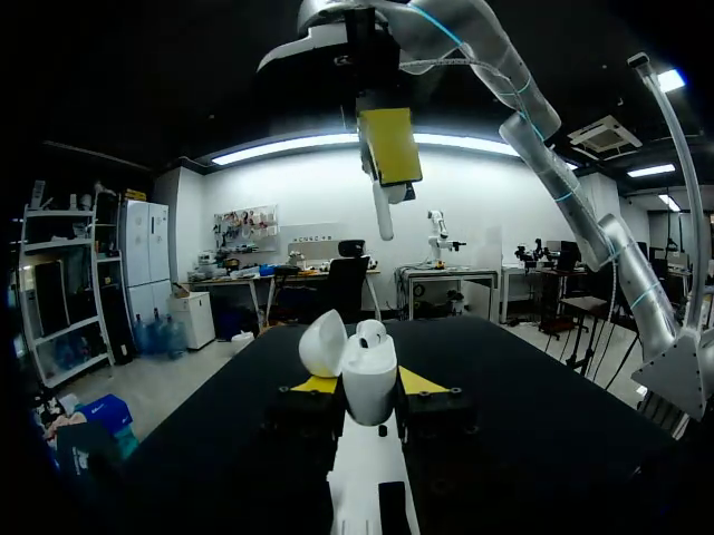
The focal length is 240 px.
the surface at 176,313 camera depth (m)	1.9
less depth (the surface at 544,397 vs the surface at 378,455)	surface at 378,455
the surface at 285,192 camera distance (m)	3.1
depth reading for the surface at 372,236 (m)	3.1
the surface at 504,274 observed depth (m)	2.7
the surface at 536,230 depth estimate (m)	3.1
